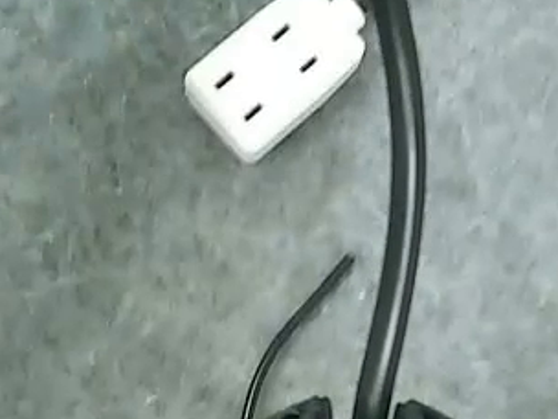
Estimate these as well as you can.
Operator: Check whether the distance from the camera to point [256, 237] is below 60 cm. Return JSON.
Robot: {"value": true}
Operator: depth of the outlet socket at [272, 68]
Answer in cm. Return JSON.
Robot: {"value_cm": 26.3}
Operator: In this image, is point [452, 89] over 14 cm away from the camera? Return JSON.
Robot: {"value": true}
